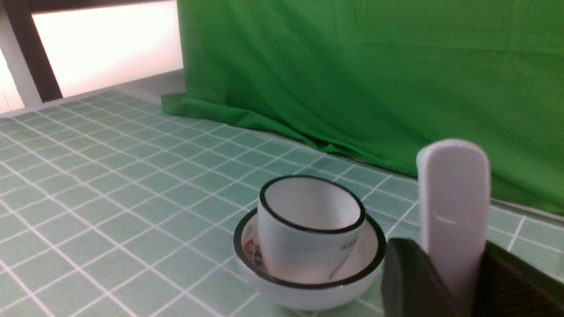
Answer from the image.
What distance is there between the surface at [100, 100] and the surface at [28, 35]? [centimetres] About 69.3 centimetres.
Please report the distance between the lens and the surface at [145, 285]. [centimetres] The camera is 33.1 centimetres from the surface at [145, 285].
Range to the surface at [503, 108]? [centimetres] About 41.1 centimetres.
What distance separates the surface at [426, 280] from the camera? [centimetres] The depth is 9.2 centimetres.
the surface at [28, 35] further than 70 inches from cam Nope.
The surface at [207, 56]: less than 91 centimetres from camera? Yep.
